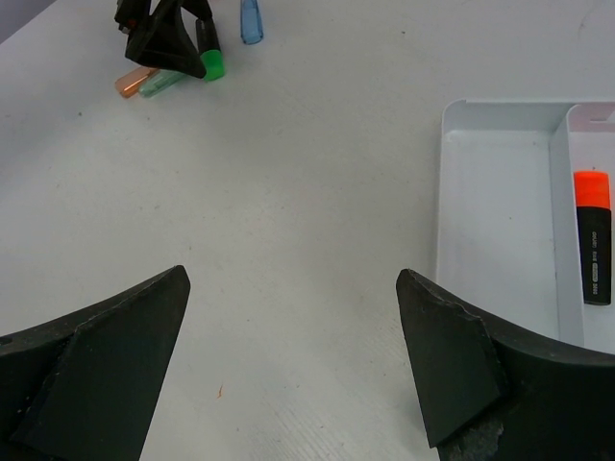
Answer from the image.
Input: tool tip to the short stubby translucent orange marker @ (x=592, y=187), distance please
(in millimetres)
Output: 271 mm.
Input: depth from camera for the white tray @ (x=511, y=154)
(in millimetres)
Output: 333 mm.
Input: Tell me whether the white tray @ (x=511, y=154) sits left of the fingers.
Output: No.
